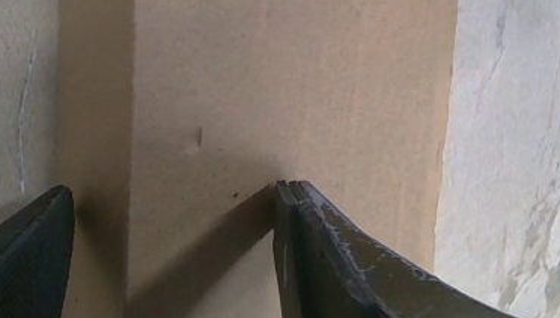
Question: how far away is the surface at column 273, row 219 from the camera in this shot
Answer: About 14.9 cm

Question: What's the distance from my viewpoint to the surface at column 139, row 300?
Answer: About 13.2 cm

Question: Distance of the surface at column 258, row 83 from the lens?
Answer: About 13.8 cm

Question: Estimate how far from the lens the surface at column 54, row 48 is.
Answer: About 15.9 cm

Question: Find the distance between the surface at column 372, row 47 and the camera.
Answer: About 15.7 cm

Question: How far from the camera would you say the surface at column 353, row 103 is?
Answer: About 15.7 cm

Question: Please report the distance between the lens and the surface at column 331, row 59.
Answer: About 14.9 cm

